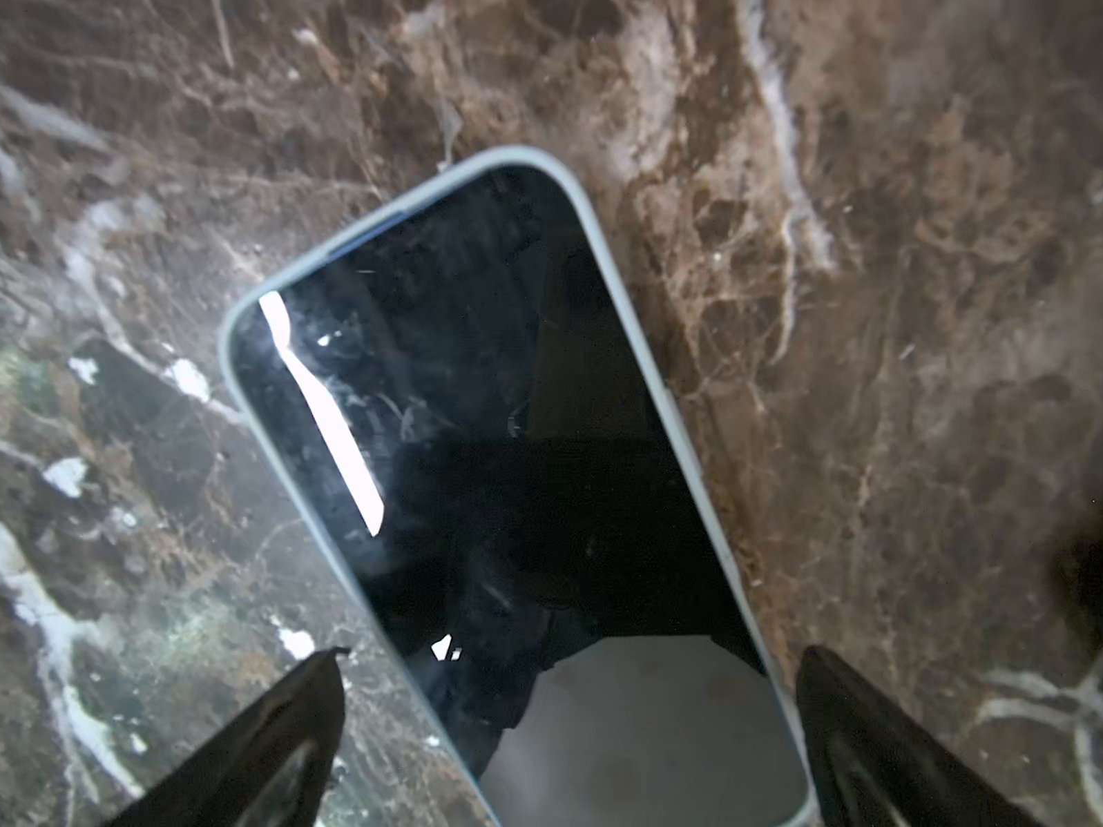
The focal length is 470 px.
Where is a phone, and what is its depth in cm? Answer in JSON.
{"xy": [480, 429], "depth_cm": 9.5}
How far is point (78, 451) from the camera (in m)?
0.104
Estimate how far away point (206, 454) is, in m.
0.103
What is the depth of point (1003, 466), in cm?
9.8
